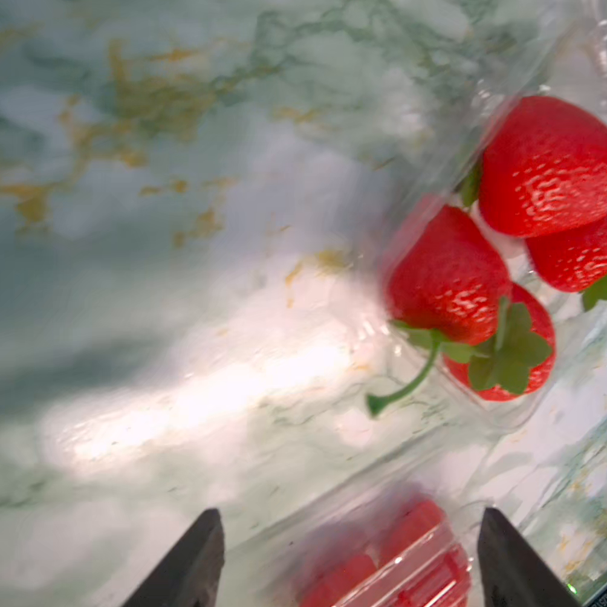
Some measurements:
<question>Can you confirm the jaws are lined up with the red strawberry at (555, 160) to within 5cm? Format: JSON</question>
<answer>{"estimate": false}</answer>
